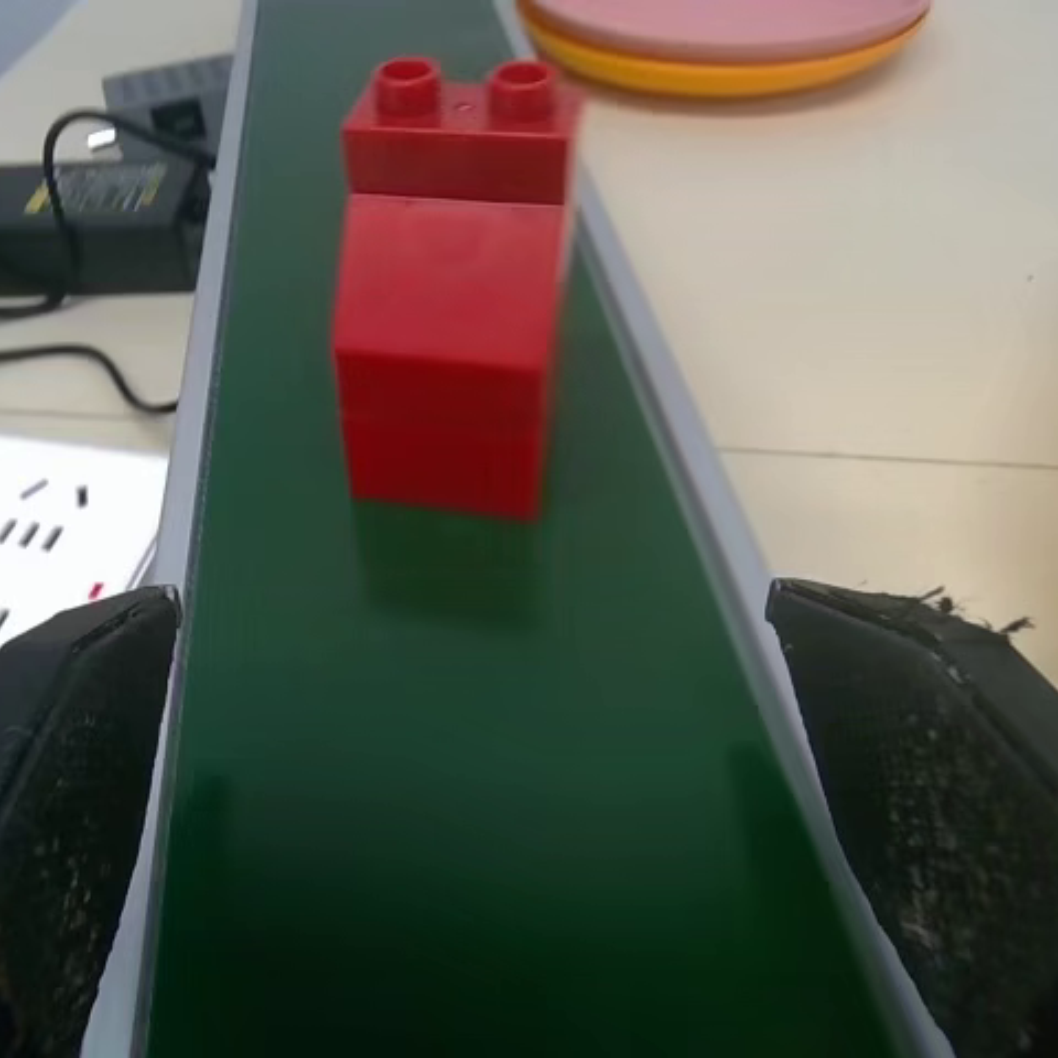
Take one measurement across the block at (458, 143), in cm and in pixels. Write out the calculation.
Real size ≈ 1.8 cm
Opposite edges: (456, 196), (462, 84)
Size in pixels = √((462 − 456)² + (196 − 84)²) = 112 px
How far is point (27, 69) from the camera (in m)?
0.503
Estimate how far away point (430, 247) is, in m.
0.134
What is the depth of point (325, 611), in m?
0.136
